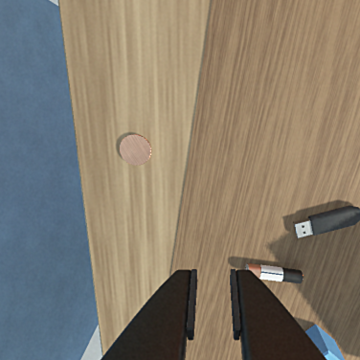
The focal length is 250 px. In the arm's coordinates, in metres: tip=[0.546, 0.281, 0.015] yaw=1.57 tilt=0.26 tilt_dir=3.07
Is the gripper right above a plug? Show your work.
Plug: pixel (327, 221)
Where the gripper would land: (211, 195)
Offset right in the picture ≈ 0.086 m
Offset up in the picture ≈ -0.018 m
Picture right, in the arm's axes = (cos(yaw), sin(yaw)) = (cos(1.57), sin(1.57)) = (0.001, 1.000)
Picture up, in the arm's axes = (-sin(yaw), cos(yaw)) = (-1.000, 0.001)
Move = offset right × picture right + offset up × picture up = 0.086 × (0.001, 1.000) + (-0.018) × (-1.000, 0.001) = (0.018, 0.086) m
New position = tip + move = (0.546, 0.281) + (0.018, 0.086) = (0.564, 0.367) m
Distance to move = √(0.018² + 0.086²) = 0.088 m
Lined up (within 0.02 m)? 0.088 ≥ 0.02, so no
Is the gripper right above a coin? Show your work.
Coin: pixel (135, 149)
Where the gripper would land: (211, 195)
Offset right in the picture ≈ -0.052 m
Offset up in the picture ≈ 0.035 m
Picture right, in the arm's axes = (cos(yaw), sin(yaw)) = (cos(1.57), sin(1.57)) = (0.001, 1.000)
Picture up, in the arm's axes = (-sin(yaw), cos(yaw)) = (-1.000, 0.001)
Move = offset right × picture right + offset up × picture up = -0.052 × (0.001, 1.000) + 0.035 × (-1.000, 0.001) = (-0.035, -0.052) m
New position = tip + move = (0.546, 0.281) + (-0.035, -0.052) = (0.511, 0.229) m
Distance to move = √((-0.035)² + (-0.052)²) = 0.063 m
Lined up (within 0.02 m)? 0.063 ≥ 0.02, so no
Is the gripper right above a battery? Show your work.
Battery: pixel (276, 273)
Where the gripper would land: (211, 195)
Offset right in the picture ≈ 0.051 m
Offset up in the picture ≈ -0.061 m
Picture right, in the arm's axes = (cos(yaw), sin(yaw)) = (cos(1.57), sin(1.57)) = (0.001, 1.000)
Picture up, in the arm's axes = (-sin(yaw), cos(yaw)) = (-1.000, 0.001)
Move = offset right × picture right + offset up × picture up = 0.051 × (0.001, 1.000) + (-0.061) × (-1.000, 0.001) = (0.061, 0.051) m
New position = tip + move = (0.546, 0.281) + (0.061, 0.051) = (0.607, 0.332) m
Distance to move = √(0.061² + 0.051²) = 0.080 m
Lined up (within 0.02 m)? 0.080 ≥ 0.02, so no
